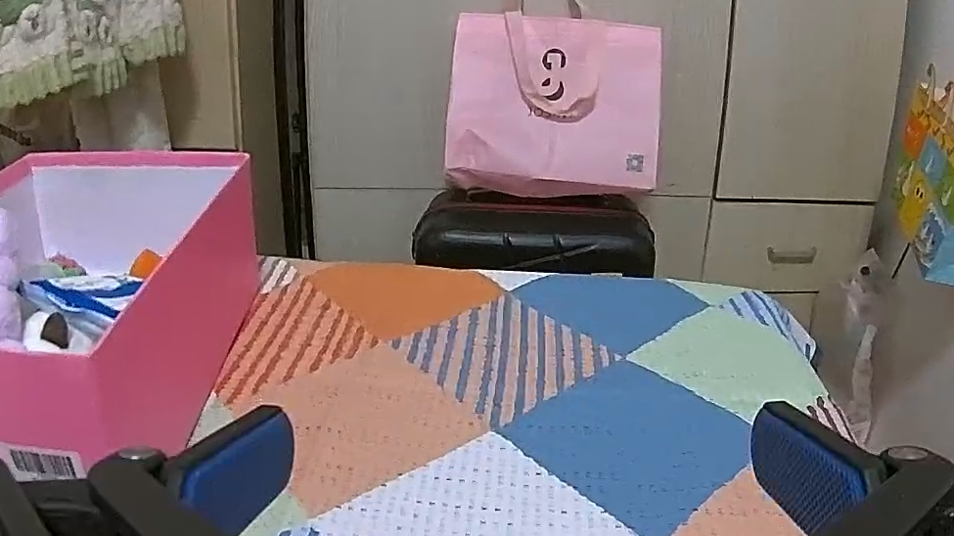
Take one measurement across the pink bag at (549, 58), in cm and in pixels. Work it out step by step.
Actual size ≈ 31.4 cm
Edges: (454, 53), (660, 65)
Size in pixels = √((660 - 454)² + (65 - 53)²) = 206 px
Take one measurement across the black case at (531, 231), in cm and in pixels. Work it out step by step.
Actual size ≈ 35.5 cm
Edges: (416, 226), (654, 237)
Size in pixels = √((654 - 416)² + (237 - 226)²) = 238 px
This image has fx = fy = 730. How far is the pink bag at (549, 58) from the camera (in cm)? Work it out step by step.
Distance from the camera = focal length × actual size / size in pixels = 730 × 31.4 / 206 = 111.3 cm
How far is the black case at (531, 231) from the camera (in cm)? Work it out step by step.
Distance from the camera = focal length × actual size / size in pixels = 730 × 35.5 / 238 = 108.9 cm
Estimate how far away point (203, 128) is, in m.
1.299
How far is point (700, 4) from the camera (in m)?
1.142
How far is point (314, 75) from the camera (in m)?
1.157
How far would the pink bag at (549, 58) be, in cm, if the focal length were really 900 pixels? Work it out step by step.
Distance from the camera = focal length × actual size / size in pixels = 900 × 31.4 / 206 = 137.2 cm
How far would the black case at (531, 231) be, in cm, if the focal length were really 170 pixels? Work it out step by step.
Distance from the camera = focal length × actual size / size in pixels = 170 × 35.5 / 238 = 25.4 cm
